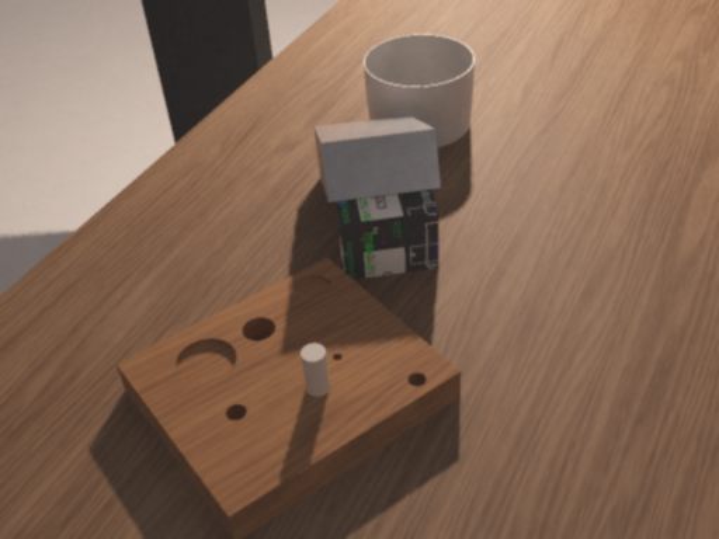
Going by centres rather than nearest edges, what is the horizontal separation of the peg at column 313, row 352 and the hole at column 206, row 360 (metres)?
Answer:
0.086
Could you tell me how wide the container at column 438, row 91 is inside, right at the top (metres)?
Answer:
0.105
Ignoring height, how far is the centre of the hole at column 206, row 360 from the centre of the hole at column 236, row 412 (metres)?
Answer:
0.056
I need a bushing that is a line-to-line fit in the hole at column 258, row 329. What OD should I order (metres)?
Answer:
0.025
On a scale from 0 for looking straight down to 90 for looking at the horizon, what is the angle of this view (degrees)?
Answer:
49
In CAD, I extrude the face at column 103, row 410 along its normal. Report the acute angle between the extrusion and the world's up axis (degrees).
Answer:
0
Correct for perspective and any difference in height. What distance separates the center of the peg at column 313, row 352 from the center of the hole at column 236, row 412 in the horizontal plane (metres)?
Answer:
0.057
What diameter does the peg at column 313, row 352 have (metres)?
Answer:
0.016
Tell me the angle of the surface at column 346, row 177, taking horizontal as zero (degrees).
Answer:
64
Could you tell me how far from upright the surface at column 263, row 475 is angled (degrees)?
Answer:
90
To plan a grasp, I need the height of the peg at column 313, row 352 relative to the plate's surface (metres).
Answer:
0.034
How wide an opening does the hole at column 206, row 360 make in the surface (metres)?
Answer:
0.044
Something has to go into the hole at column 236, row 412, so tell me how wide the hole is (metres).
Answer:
0.014
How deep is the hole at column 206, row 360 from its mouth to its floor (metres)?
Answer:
0.005
